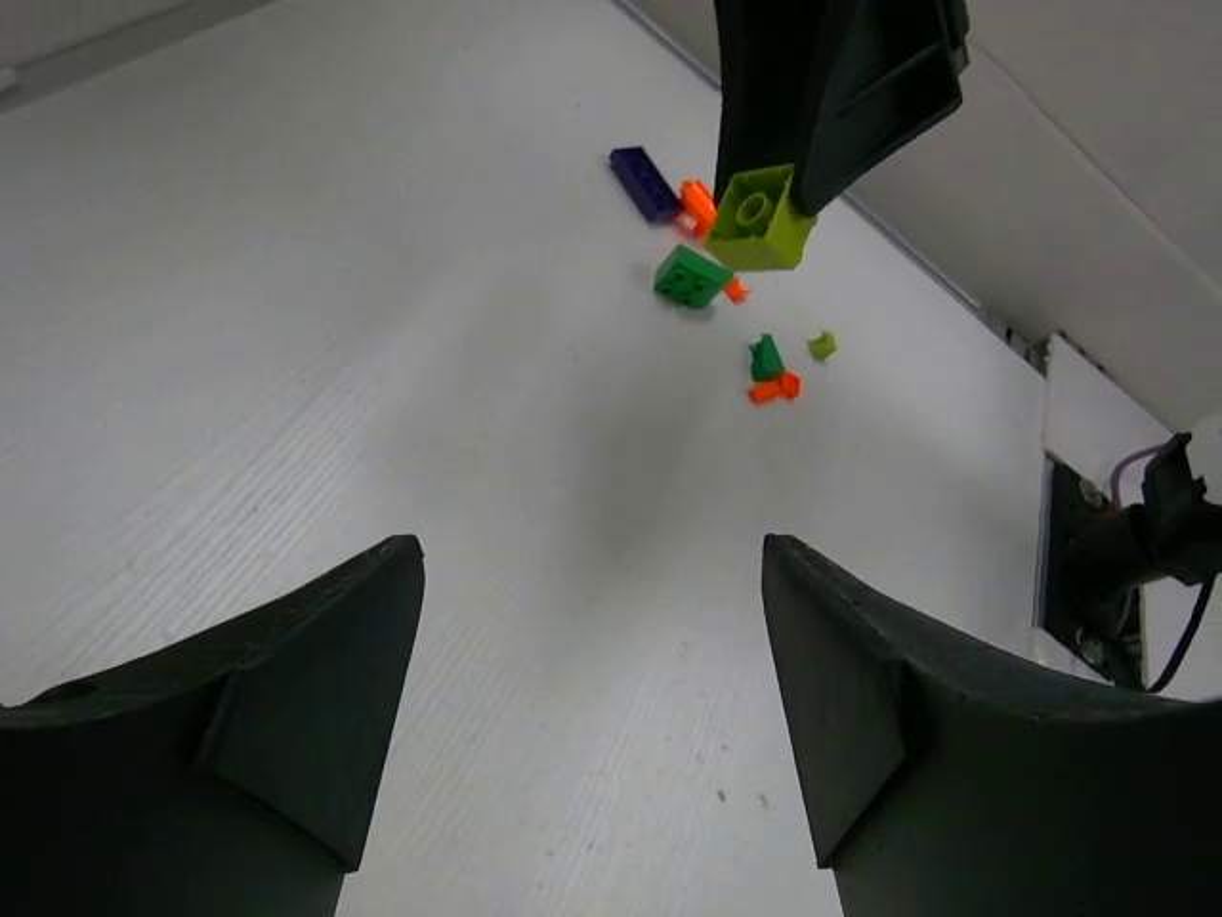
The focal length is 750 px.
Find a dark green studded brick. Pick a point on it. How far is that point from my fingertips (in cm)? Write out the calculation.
Where the fingertips would meet: pixel (587, 550), depth ~ 14.9 cm
Dark green studded brick: pixel (690, 277), depth ~ 52.0 cm
Ahead = object depth - fingertip depth = 52.0 - 14.9 = 37.1 cm
Right of the fingertips ~ 5.7 cm
Down from the fingertips ~ -14.9 cm
Total distance = sqrt(ahead**2 + right**2 + down**2) = sqrt(37.1**2 + 5.7**2 + (-14.9)**2) = 40.4 cm
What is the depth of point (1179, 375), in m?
0.796
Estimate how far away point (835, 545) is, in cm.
50.4
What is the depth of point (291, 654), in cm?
9.1
